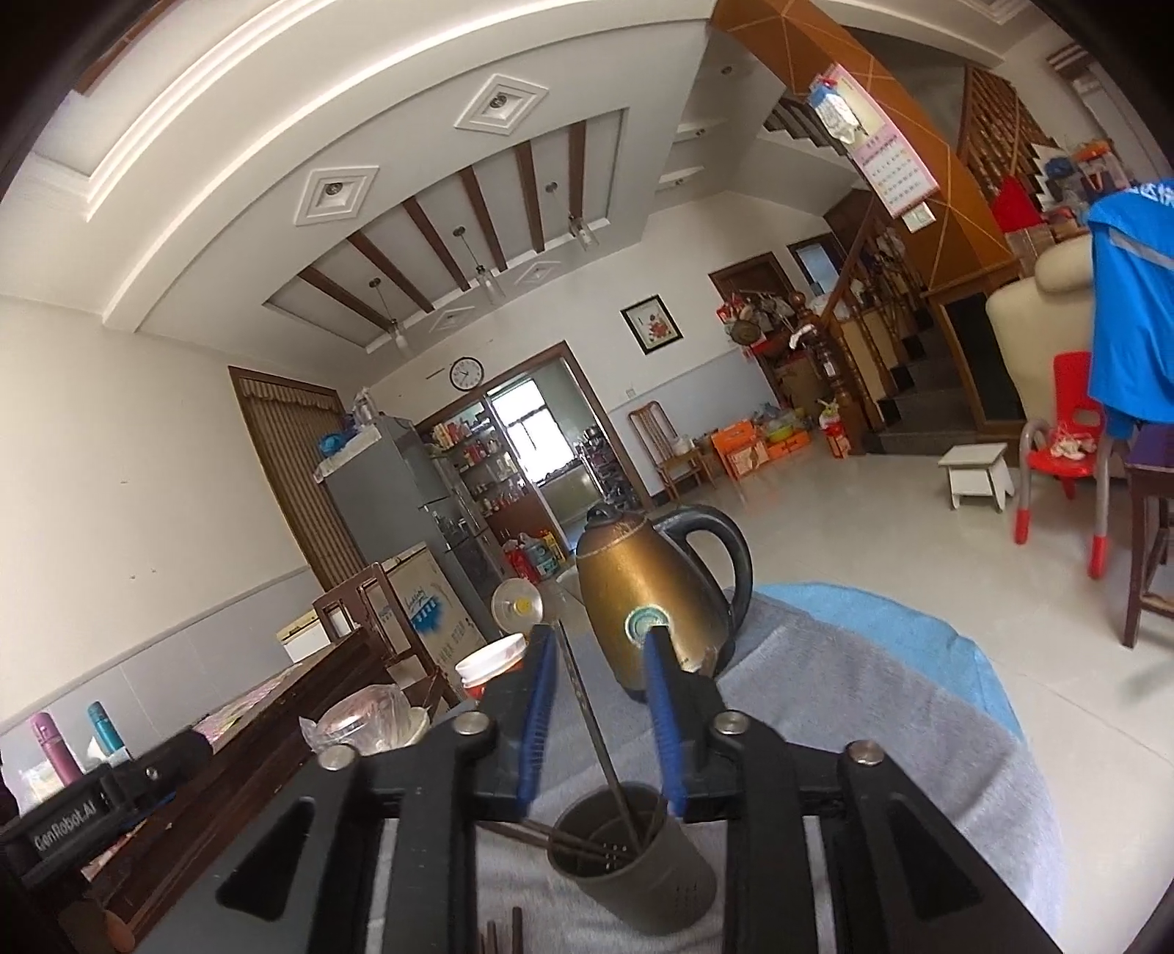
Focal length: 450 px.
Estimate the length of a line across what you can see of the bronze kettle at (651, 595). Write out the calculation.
Physical span ≈ 20.1 cm
Opposite edges: (584, 603), (751, 585)
Span in the image = √((751 − 584)² + (603 − 585)²) = 168 px
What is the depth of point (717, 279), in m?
4.490
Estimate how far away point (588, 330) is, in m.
4.503
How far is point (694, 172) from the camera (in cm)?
346.8
